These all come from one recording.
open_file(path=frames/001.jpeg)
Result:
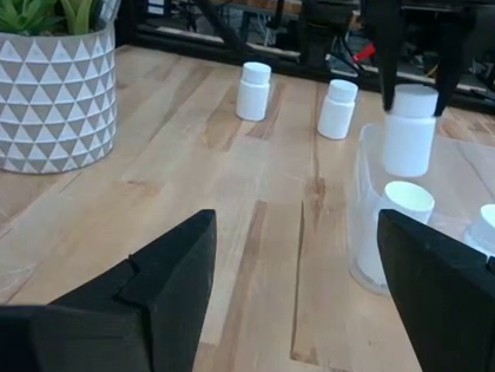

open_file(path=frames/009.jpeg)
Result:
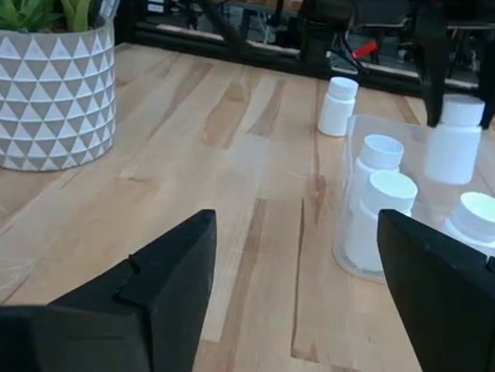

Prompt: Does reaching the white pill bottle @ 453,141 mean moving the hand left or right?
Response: right

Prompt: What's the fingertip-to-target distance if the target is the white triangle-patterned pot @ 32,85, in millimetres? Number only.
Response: 292

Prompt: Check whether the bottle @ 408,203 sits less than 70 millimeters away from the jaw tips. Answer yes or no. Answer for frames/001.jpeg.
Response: no

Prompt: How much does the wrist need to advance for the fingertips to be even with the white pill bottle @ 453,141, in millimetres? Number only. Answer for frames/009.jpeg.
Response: 201

